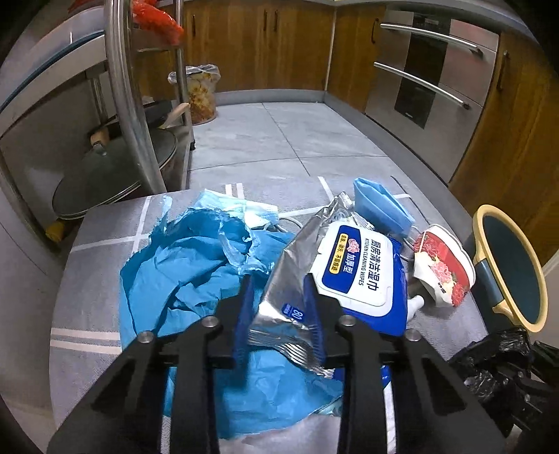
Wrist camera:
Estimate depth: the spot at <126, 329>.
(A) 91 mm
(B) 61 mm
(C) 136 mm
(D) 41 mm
A
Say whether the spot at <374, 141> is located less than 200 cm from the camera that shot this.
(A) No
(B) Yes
B
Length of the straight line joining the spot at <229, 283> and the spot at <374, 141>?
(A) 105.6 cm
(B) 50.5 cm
A
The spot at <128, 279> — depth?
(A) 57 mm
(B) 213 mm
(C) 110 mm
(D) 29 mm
C
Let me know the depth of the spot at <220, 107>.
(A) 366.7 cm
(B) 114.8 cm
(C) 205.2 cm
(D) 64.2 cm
B
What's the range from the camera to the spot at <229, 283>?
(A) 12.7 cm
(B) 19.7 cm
A
